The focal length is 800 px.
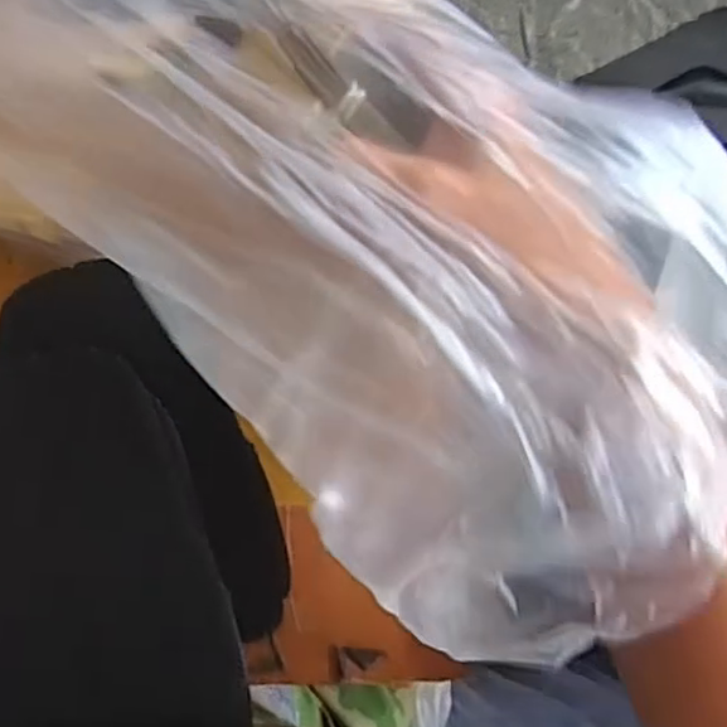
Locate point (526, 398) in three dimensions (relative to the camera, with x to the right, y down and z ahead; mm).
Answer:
(39, 9, 226)

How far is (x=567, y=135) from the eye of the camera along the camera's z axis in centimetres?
26.0

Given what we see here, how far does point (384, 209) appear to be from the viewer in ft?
0.824

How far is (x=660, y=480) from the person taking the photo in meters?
0.231

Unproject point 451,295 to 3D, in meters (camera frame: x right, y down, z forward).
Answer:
(0.022, -0.020, 0.241)

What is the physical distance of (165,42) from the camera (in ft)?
0.897

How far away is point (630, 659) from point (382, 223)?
0.196 meters

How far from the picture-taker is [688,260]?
0.801 feet

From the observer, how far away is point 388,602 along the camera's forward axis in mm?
280

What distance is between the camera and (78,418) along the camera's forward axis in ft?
0.962

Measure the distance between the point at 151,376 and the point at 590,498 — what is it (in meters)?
0.156

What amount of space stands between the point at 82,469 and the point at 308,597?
4.74 inches

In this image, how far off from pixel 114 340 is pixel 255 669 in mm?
158

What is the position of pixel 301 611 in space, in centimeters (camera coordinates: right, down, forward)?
(-3.1, 10.8, 35.8)

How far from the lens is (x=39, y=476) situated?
0.952ft

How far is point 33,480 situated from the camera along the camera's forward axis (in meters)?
0.290
